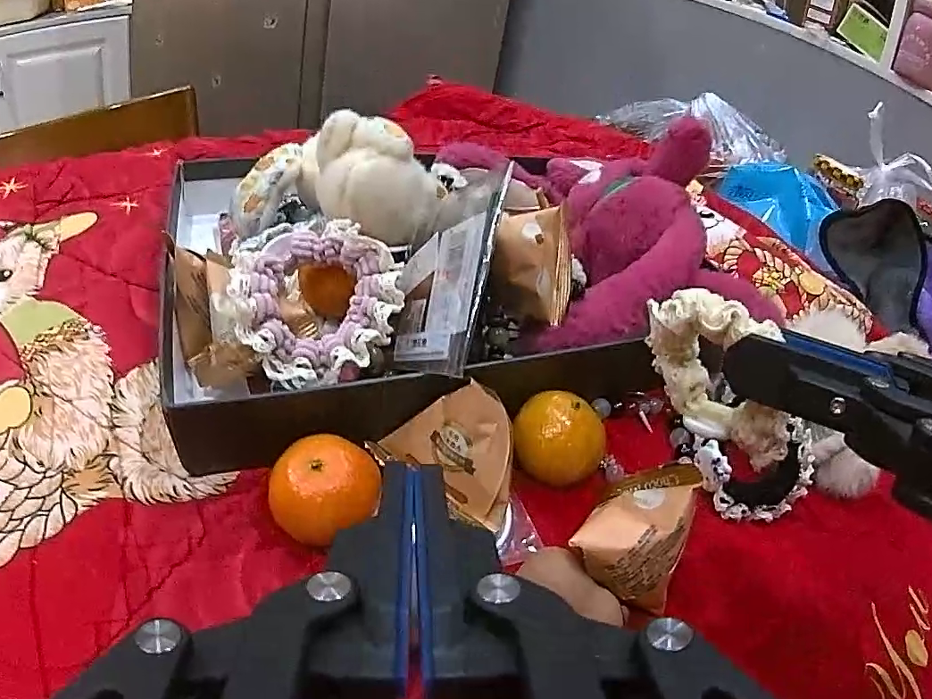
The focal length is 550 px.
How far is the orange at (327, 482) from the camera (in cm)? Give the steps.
Physical span ≈ 3.8 cm
Opposite edges: (275, 519), (368, 454)
Apparent span = √((368 - 275)² + (519 - 454)²) = 113 px
Depth = focal length × physical span / apparent span = 550 × 3.8 / 113 = 18.5 cm
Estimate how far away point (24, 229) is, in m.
0.308
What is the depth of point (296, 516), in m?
0.167
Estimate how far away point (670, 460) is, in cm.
23.0
